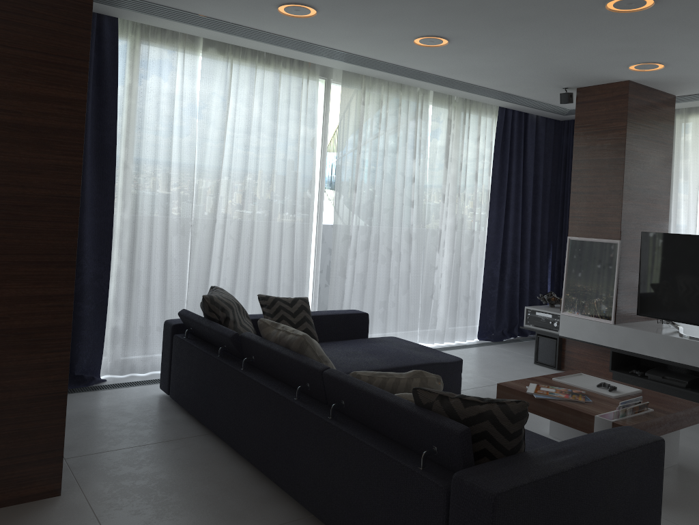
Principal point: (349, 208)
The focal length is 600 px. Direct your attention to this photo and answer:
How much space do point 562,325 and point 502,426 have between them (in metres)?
3.63

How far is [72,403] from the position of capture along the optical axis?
12.3 ft

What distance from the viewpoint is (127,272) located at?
438 cm

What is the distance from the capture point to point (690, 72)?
15.4 ft

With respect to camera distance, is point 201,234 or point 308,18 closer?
point 308,18

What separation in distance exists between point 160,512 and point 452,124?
15.3ft

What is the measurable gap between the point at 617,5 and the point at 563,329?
301 cm

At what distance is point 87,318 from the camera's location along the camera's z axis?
4.18 metres

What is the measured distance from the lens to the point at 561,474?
194 cm

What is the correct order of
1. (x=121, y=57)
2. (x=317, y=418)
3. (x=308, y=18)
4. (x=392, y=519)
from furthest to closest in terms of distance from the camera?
(x=121, y=57) → (x=308, y=18) → (x=317, y=418) → (x=392, y=519)

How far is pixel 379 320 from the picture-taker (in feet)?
18.8

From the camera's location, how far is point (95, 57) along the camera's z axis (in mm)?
4195

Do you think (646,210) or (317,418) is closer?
(317,418)

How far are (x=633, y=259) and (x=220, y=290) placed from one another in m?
3.50

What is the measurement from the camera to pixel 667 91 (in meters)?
5.40

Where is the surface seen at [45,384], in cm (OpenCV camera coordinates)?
(-129, 74, 255)

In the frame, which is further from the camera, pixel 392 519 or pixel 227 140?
pixel 227 140

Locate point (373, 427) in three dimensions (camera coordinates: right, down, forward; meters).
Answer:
(0.10, 0.86, 2.37)

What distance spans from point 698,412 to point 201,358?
2.82 meters

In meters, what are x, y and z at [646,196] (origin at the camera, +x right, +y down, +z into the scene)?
(2.60, -0.11, 5.28)

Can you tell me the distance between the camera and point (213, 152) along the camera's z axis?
4.78 metres

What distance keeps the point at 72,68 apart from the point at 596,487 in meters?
2.60

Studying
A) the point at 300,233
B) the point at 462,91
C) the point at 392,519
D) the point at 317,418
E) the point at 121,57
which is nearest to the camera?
the point at 392,519
